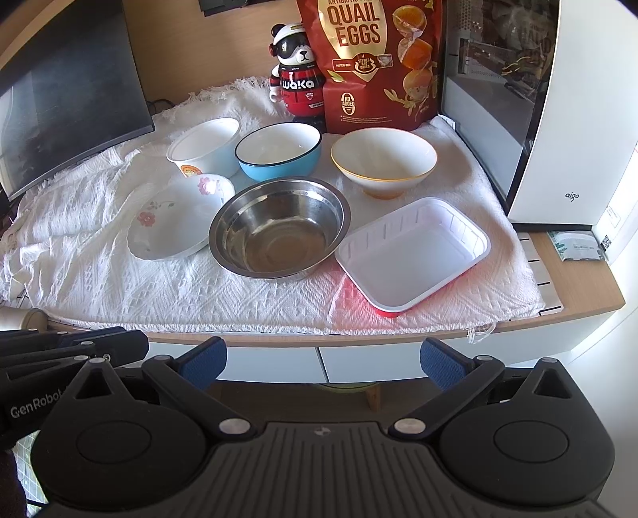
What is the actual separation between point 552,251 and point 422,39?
45.0 centimetres

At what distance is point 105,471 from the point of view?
33mm

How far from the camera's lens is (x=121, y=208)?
0.468 m

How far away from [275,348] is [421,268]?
196 mm

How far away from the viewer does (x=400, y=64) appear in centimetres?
44.8

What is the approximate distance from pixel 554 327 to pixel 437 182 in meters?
0.290

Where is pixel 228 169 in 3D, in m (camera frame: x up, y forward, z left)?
(0.174, 0.493, 0.166)

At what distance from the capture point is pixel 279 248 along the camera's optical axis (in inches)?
15.43

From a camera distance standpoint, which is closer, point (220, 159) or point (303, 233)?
point (303, 233)

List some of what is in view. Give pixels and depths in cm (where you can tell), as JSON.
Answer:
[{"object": "small packet", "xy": [578, 247]}, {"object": "white paper bowl", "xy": [203, 146], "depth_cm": 51.7}, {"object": "dark monitor", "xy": [60, 100]}, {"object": "flowered plate", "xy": [176, 219], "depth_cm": 45.0}, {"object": "red-and-white rectangular tray", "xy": [413, 251], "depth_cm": 36.3}, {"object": "blue bowl", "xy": [277, 152], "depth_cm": 48.3}]

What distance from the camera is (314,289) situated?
346mm

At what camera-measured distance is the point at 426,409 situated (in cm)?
6.2

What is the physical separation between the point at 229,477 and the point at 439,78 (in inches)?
26.74

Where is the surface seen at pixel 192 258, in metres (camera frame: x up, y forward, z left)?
(0.014, 0.398, 0.186)

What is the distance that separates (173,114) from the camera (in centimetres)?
56.9

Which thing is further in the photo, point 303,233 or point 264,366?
point 303,233

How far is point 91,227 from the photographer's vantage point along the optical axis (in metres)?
0.474

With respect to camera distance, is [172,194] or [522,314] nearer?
[522,314]
